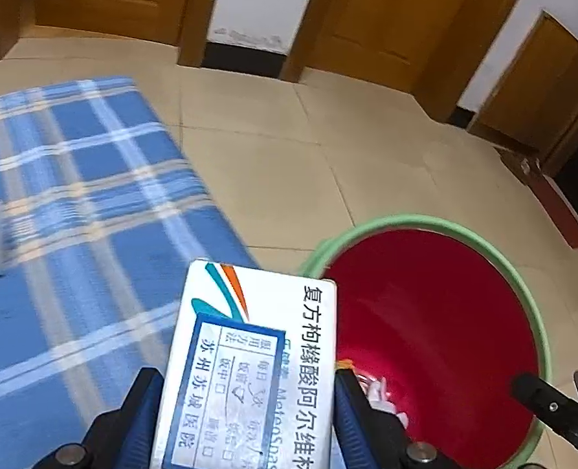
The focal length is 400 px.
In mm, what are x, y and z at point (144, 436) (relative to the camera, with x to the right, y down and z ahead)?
(-36, 50, 86)

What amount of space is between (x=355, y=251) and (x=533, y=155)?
2.56 metres

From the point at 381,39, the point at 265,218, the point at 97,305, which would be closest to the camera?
the point at 97,305

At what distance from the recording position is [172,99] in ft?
4.38

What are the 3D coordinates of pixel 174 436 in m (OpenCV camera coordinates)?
(-0.029, 0.052, 0.091)

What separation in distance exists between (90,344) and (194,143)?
1.10 meters

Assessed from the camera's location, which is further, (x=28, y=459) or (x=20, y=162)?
(x=20, y=162)

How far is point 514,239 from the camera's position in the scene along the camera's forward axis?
1510mm

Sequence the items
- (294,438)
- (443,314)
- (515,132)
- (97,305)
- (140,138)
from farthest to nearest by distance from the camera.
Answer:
(515,132)
(443,314)
(140,138)
(97,305)
(294,438)

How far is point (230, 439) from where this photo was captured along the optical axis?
0.306ft

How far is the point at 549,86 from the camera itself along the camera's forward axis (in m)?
1.88

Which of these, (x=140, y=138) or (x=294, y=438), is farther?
(x=140, y=138)

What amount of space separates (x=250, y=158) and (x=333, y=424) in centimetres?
116.7

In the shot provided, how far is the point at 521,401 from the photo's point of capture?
7.59 inches

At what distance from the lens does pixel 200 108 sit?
1.34m

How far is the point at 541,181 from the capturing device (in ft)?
7.06

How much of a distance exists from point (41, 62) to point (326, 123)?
47.31 inches

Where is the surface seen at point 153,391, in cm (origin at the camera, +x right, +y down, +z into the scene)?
(-3.7, 4.3, 9.8)

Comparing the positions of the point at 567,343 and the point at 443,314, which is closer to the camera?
the point at 443,314

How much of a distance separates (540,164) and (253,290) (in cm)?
277.6

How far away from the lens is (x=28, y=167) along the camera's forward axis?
0.22m

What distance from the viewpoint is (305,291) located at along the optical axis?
0.12 meters

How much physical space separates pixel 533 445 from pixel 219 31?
5.411 feet
